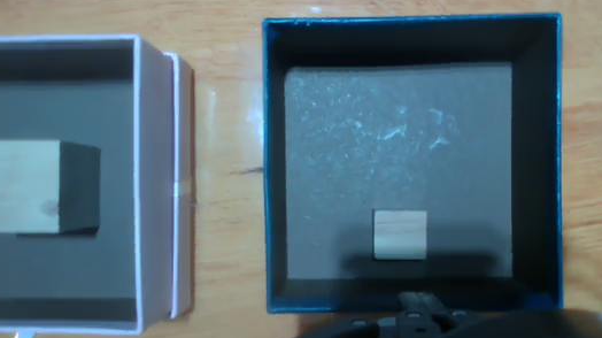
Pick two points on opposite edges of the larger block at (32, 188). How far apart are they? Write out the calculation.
Physical size ≈ 5.0 cm
Opposite edges: (32, 234), (34, 139)
Size in the image = √((34 - 32)² + (234 - 139)²) = 95 px
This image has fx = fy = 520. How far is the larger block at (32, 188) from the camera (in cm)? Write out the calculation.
Depth = focal length · physical size / size in the image = 520 · 5.0 / 95 = 27.4 cm
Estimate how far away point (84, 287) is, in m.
0.327
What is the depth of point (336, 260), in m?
0.328
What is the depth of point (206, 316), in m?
0.333
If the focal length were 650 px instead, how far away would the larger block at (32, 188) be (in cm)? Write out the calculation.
Depth = focal length · physical size / size in the image = 650 · 5.0 / 95 = 34.2 cm
